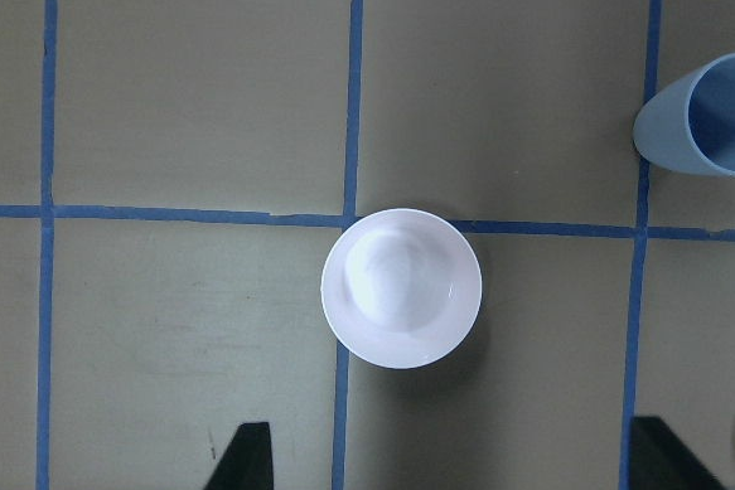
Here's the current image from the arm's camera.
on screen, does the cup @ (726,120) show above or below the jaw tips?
above
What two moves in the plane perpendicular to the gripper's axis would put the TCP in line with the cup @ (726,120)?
right 9.1 in, up 4.0 in
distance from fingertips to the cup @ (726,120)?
15.3 in
